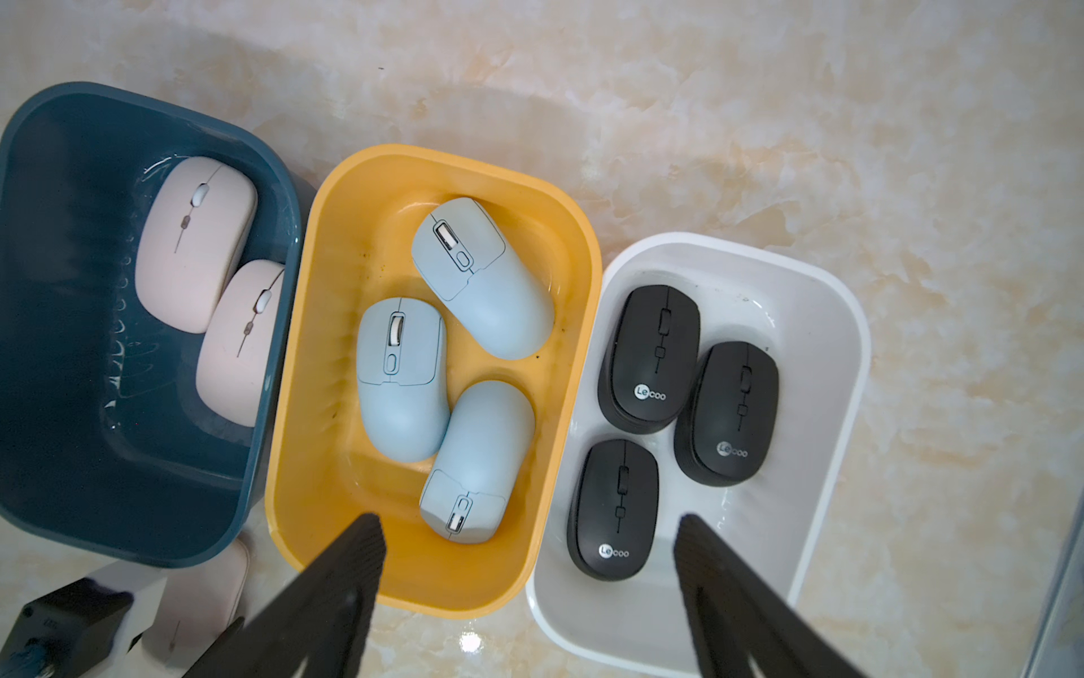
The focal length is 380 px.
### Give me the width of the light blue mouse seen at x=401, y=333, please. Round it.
I'd say 6 cm.

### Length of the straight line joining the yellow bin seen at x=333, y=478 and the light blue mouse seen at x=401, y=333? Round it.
Straight line: 12 cm.

